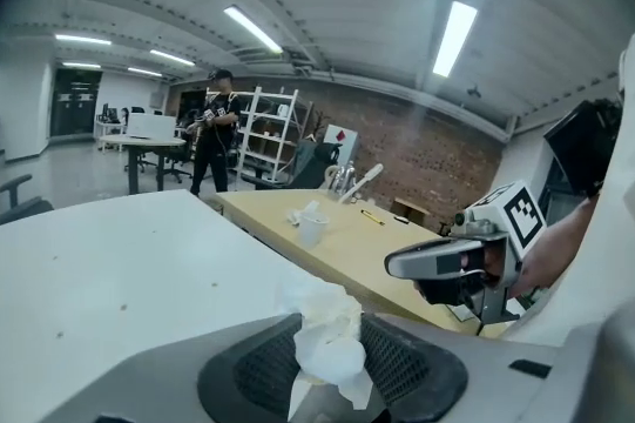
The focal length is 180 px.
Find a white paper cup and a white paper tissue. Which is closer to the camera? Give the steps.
White paper cup: at (312, 227), depth ≈ 40.2 cm
White paper tissue: at (330, 315), depth ≈ 9.9 cm
Compare the depths: 9.9 < 40.2
Answer: white paper tissue
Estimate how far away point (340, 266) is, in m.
0.398
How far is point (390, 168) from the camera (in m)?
3.112
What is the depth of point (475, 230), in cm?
17.0
